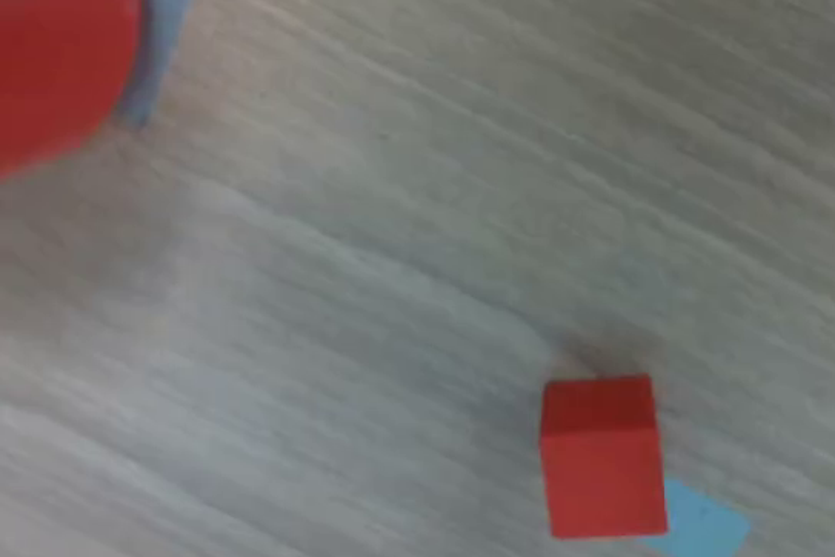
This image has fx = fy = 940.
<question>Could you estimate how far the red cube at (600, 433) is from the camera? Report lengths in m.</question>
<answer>0.20 metres</answer>
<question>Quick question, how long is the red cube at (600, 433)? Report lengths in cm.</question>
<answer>3 centimetres</answer>
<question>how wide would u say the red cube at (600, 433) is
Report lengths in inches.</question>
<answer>1 inch</answer>
